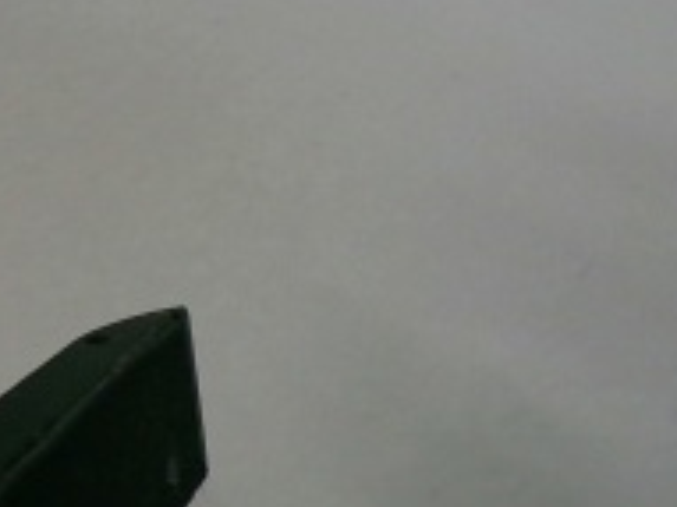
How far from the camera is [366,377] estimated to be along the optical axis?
138 millimetres

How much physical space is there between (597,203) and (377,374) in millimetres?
55

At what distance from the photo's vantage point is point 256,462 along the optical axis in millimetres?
134

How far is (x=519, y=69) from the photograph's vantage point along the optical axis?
177 mm

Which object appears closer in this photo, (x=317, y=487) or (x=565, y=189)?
(x=317, y=487)

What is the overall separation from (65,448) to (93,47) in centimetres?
16.7

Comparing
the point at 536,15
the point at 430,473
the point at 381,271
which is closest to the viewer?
the point at 430,473

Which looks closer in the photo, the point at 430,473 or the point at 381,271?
the point at 430,473

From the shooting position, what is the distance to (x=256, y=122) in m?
0.185

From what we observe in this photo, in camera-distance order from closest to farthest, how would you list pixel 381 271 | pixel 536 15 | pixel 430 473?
pixel 430 473 → pixel 381 271 → pixel 536 15

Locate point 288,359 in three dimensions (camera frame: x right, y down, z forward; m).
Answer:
(-0.008, 0.020, 0.144)

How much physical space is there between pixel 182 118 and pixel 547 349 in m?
0.105

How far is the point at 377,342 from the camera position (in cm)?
14.2

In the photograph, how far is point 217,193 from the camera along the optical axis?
174mm

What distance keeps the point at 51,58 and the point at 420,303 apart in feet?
0.420

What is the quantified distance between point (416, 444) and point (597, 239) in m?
0.053

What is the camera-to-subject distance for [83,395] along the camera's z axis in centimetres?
7.4

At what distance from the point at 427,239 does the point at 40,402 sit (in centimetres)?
9.2

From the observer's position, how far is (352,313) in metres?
0.147

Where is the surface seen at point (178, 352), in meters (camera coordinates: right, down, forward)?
(-0.017, 0.011, 0.090)

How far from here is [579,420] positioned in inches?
4.85

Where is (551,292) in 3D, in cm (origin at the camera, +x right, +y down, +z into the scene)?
(4.0, 0.7, 13.9)

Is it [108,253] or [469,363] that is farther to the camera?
[108,253]
